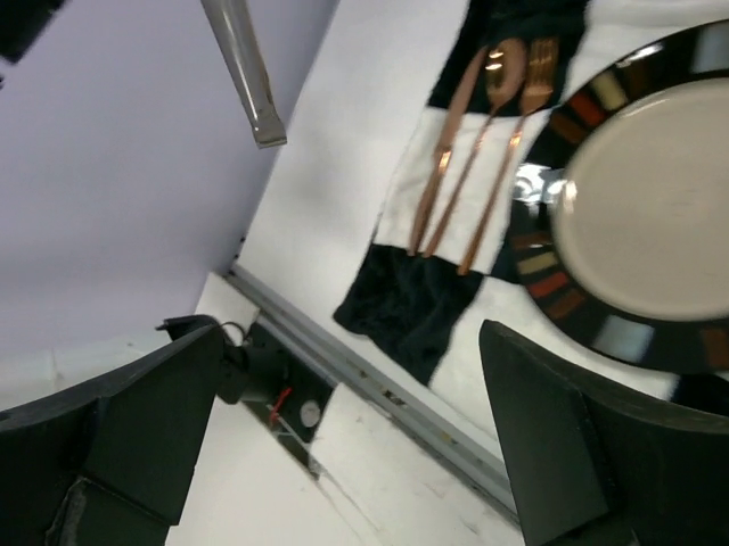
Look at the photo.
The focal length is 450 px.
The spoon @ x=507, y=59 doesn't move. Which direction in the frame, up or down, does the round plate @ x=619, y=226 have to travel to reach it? Up
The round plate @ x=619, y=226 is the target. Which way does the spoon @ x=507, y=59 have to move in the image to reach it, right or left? Right
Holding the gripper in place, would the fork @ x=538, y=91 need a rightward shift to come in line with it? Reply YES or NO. NO
